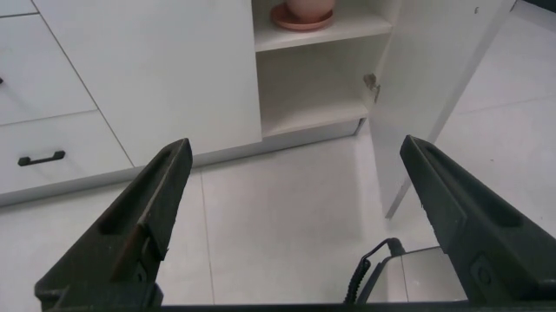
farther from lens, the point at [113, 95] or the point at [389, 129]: The point at [389, 129].
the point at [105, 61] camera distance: 587 mm.
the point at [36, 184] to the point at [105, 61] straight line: 431 mm.
